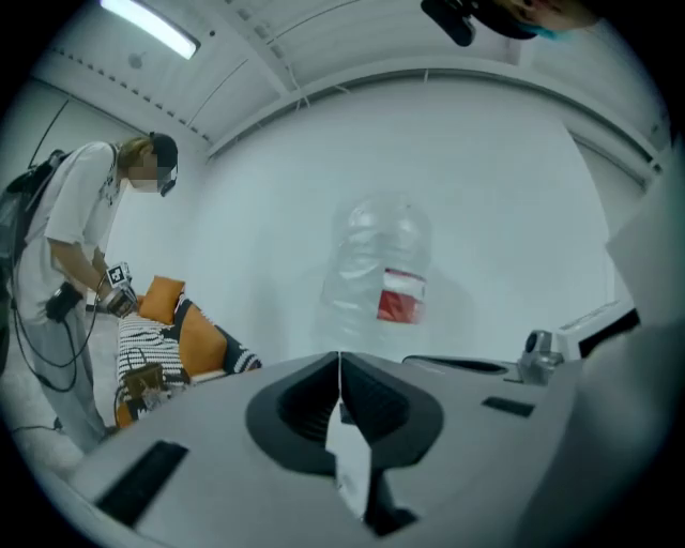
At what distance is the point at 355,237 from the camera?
330 mm

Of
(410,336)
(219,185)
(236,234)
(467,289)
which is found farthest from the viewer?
(219,185)

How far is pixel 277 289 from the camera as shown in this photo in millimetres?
785

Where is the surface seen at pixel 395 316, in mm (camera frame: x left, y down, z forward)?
(-98, 78, 288)

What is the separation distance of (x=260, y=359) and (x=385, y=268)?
835mm

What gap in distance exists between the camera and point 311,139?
95.8 centimetres

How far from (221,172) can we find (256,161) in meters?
0.825

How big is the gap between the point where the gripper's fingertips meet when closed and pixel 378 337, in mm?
196

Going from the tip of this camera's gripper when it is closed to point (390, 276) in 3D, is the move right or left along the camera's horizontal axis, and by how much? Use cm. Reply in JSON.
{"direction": "right", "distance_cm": 8.0}

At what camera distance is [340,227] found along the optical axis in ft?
1.188

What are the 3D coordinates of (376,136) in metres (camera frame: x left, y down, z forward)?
(-0.189, -0.787, 0.742)

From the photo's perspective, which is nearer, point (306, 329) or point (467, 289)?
point (467, 289)

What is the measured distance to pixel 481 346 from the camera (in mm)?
405

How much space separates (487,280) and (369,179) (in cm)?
65.4

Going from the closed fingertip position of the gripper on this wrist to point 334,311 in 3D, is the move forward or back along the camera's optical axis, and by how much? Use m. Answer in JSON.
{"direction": "forward", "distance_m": 0.220}

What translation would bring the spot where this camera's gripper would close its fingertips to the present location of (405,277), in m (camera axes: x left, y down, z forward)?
(-0.111, -0.048, 0.187)

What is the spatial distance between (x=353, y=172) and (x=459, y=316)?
79.2 centimetres

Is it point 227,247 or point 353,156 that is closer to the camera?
point 353,156

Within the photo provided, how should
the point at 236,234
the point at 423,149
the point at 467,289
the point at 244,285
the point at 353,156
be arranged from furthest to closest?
1. the point at 236,234
2. the point at 244,285
3. the point at 353,156
4. the point at 423,149
5. the point at 467,289

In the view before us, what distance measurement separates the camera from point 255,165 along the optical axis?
47.29 inches

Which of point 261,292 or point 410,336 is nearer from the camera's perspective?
point 410,336

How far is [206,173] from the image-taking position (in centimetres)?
183.9

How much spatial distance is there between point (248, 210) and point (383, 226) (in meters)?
1.144

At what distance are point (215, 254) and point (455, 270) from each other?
1.593 metres

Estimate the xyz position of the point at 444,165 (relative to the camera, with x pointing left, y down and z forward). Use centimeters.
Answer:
(-45.1, -48.7, 56.6)

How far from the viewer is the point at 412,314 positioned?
0.984 feet

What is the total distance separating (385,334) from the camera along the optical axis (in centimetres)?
28.6
